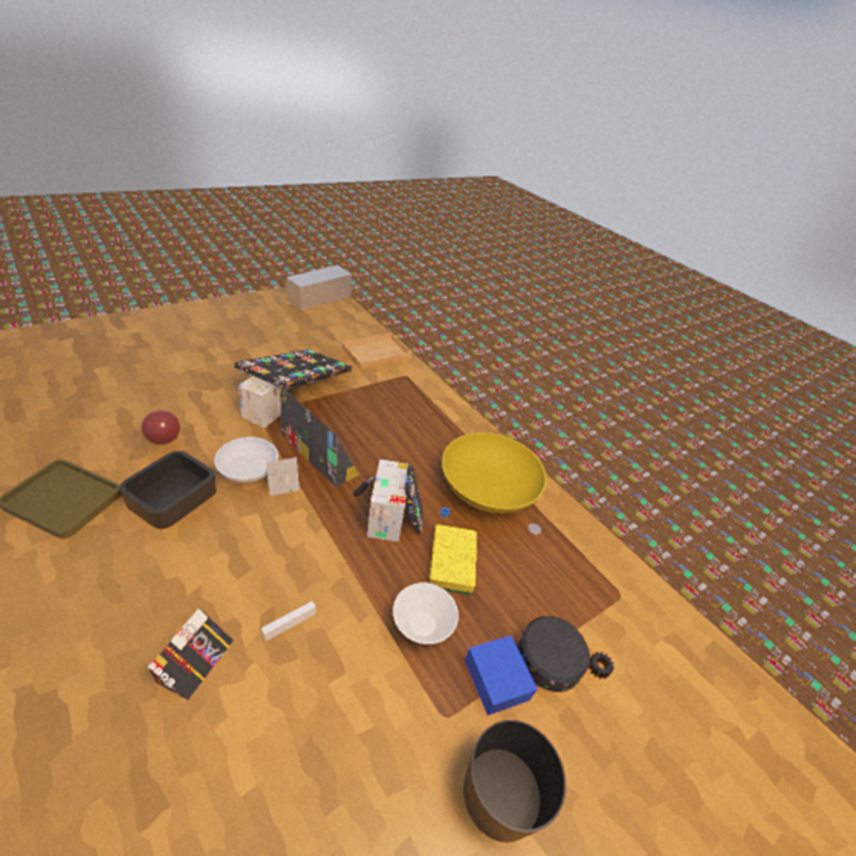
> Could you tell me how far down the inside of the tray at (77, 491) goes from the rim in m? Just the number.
0.01
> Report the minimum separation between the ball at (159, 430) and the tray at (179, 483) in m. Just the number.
0.04
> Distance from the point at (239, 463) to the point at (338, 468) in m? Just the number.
0.17
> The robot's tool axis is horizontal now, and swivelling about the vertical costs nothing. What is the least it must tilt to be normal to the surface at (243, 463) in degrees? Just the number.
89
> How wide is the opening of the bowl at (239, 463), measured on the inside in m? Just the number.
0.09
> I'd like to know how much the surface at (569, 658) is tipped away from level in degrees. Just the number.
0
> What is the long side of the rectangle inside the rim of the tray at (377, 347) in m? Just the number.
0.12
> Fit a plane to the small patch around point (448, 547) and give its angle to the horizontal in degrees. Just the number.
0
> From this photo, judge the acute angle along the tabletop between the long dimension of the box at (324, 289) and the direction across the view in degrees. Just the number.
46
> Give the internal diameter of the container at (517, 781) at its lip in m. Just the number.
0.09
